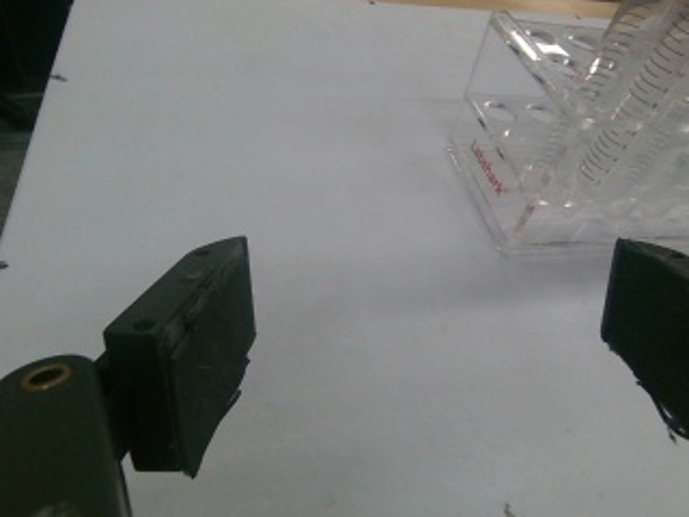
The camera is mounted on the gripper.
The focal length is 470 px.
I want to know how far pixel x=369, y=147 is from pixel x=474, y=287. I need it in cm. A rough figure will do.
10
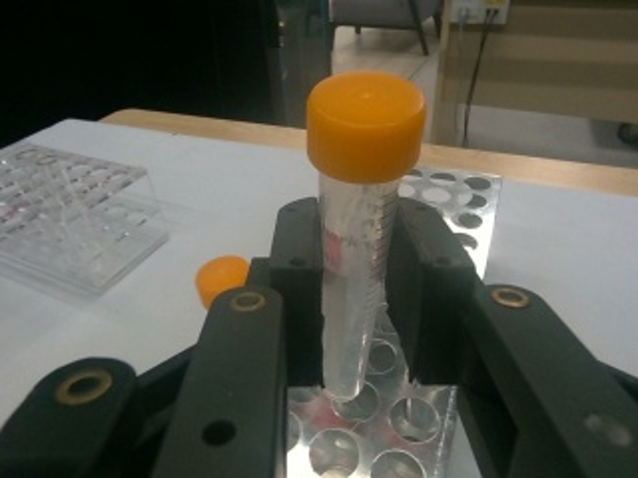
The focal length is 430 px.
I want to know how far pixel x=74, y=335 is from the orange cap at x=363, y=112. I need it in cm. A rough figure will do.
32
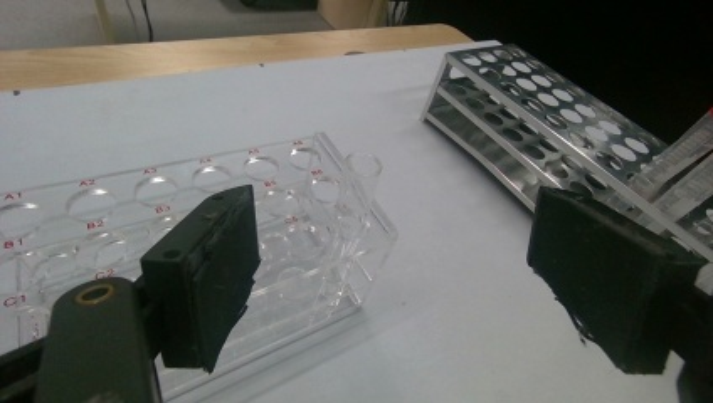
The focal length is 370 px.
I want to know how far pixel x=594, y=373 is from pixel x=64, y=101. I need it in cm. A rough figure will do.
42
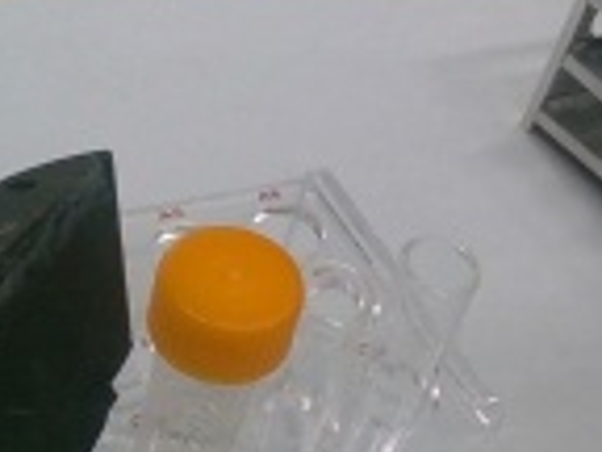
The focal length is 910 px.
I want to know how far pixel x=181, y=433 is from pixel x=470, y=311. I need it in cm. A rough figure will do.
18
